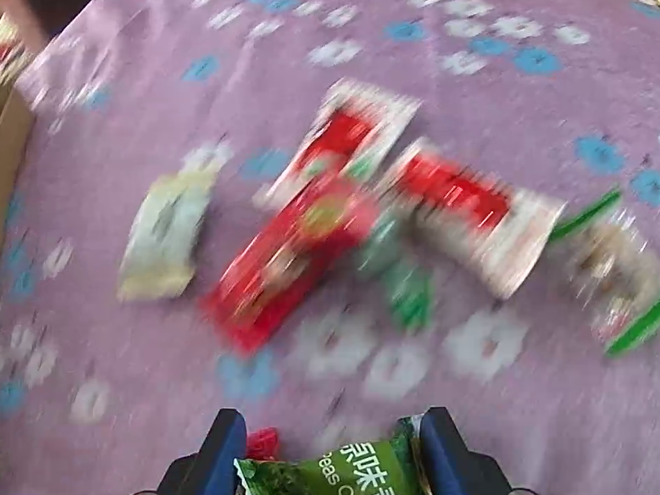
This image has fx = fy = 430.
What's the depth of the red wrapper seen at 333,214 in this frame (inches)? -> 5.1 inches
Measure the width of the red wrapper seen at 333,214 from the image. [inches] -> 1.0 inches
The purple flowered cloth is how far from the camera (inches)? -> 6.8 inches
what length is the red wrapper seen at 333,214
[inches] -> 2.6 inches
